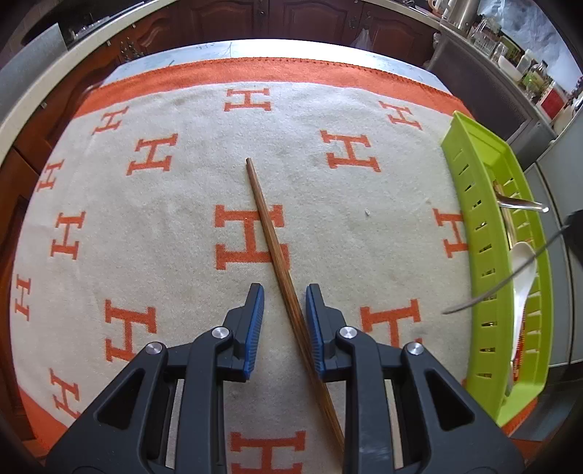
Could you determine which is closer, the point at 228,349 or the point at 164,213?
the point at 228,349

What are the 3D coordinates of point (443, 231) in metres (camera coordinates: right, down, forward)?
(0.132, 0.002, 0.154)

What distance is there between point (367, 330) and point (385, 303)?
0.021 meters

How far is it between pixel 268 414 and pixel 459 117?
0.311m

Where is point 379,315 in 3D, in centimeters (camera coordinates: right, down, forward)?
(6.0, 5.5, 12.6)

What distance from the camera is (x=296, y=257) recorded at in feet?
0.452

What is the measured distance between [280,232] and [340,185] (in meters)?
0.059

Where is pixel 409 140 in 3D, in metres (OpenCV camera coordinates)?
(0.129, -0.091, 0.193)

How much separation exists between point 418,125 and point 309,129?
0.462 ft

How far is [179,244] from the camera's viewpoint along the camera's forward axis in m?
0.135

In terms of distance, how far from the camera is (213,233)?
0.140 m

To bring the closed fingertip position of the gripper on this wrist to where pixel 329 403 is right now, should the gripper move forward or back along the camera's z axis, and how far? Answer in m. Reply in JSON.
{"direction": "back", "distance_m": 0.030}

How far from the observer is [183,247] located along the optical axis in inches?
5.29

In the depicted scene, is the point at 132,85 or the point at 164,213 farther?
the point at 132,85

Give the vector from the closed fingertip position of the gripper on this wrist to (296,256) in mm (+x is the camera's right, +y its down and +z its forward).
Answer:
(7, -17, 7)

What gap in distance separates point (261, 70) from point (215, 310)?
0.872 ft

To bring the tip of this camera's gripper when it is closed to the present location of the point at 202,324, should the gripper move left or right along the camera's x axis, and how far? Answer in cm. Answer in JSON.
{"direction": "left", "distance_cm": 4.9}

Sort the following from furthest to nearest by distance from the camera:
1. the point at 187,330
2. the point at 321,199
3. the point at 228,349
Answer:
the point at 321,199 > the point at 187,330 > the point at 228,349

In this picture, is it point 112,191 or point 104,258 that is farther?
point 112,191

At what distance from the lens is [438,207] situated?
0.163 metres

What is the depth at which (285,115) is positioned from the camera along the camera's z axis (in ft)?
0.621

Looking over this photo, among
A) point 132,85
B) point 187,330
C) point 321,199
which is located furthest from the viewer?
point 132,85

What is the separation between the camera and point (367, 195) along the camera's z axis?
0.526 ft

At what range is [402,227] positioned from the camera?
5.98 inches

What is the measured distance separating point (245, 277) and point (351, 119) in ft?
0.575

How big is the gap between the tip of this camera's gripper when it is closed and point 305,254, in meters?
0.024

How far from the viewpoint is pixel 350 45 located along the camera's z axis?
26.56 inches
